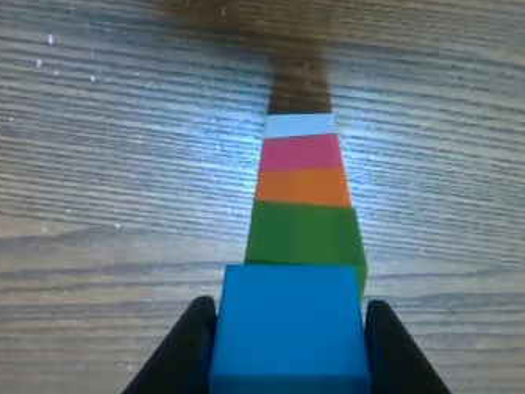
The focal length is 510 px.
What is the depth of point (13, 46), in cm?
19.0
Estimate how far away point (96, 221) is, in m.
0.22
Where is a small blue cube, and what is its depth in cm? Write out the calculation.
Location: (291, 363)
Edges: (213, 355), (366, 355)
Span in pixels = 366 - 213 = 153 px
Physical span ≈ 2.4 cm
Depth = focal length × physical span / span in pixels = 510 × 2.4 / 153 = 8.0 cm
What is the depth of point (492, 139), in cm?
20.5
